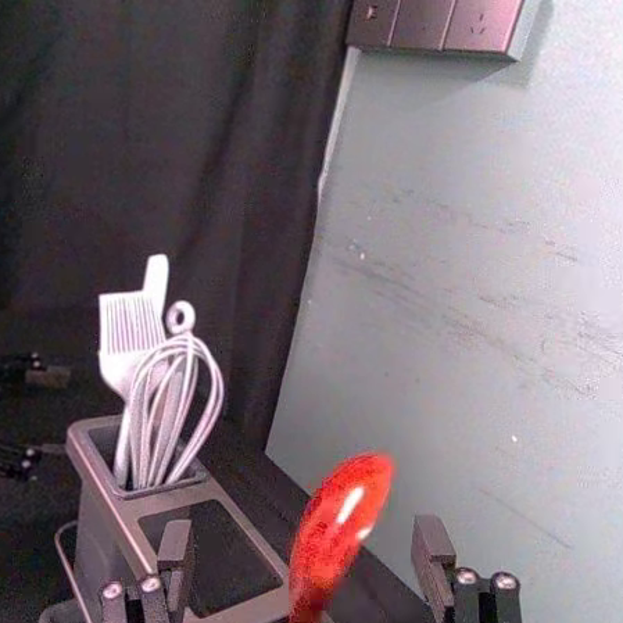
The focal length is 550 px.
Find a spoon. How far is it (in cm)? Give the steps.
Pixel: (333, 539)
Edges: (298, 530), (354, 558)
Size in the image = √((354 - 298)² + (558 - 530)²) = 63 px
Physical size ≈ 2.3 cm
Distance = focal length × physical size / size in the image = 550 × 2.3 / 63 = 20.1 cm
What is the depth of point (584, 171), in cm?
60.7
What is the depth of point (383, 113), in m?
0.807
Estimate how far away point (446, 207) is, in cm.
74.2
